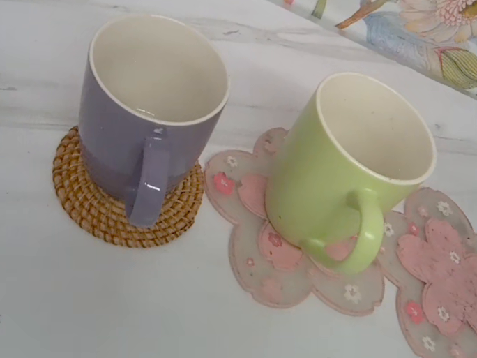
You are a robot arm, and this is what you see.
Give me the width of the light green mug @ 376,144, please. (in cm) Leave out the unit.
7.5
closer to camera: the lavender mug @ 162,130 or the rattan coaster @ 93,209?
lavender mug
What's the length of the vector from the lavender mug @ 162,130 to the rattan coaster @ 93,209? (in cm) Leave out the unit.
8.7
Is the lavender mug @ 162,130's width bigger than 18 cm?
no
distance the light green mug @ 376,144 and the pink flower coaster @ 279,276
(in cm) Leave out the unit.
11.0
